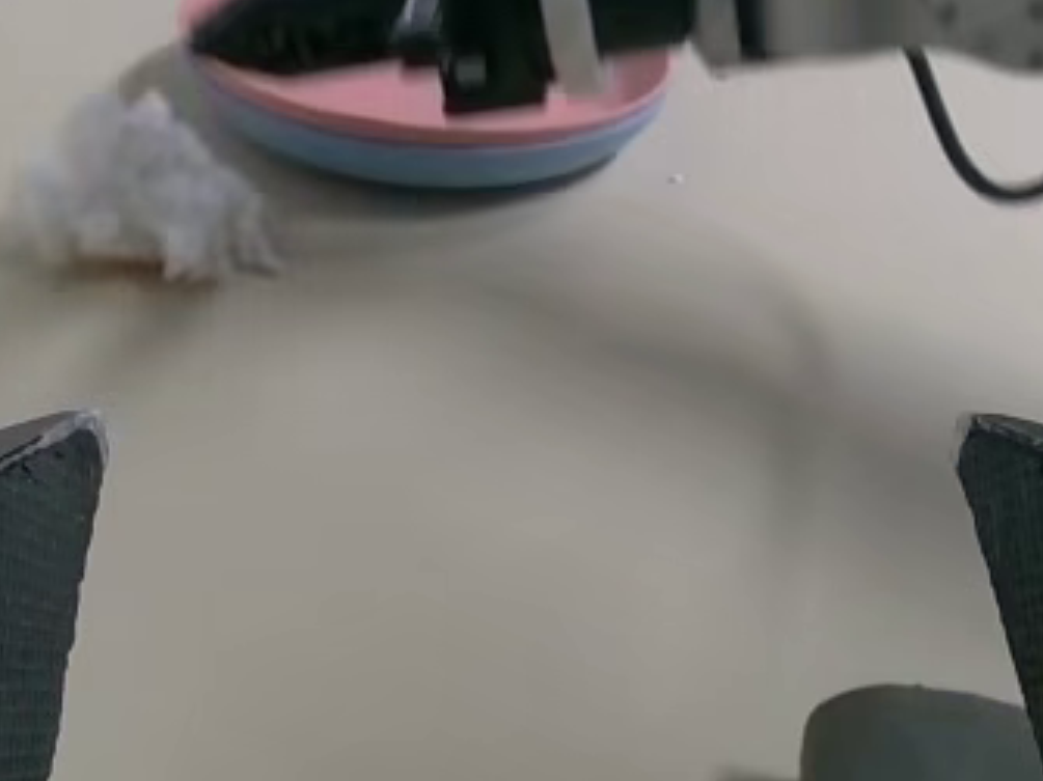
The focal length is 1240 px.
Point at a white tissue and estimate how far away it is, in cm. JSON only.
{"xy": [129, 188], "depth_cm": 36.6}
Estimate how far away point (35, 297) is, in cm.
36.9
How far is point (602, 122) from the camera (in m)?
0.43
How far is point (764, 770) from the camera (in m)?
0.24
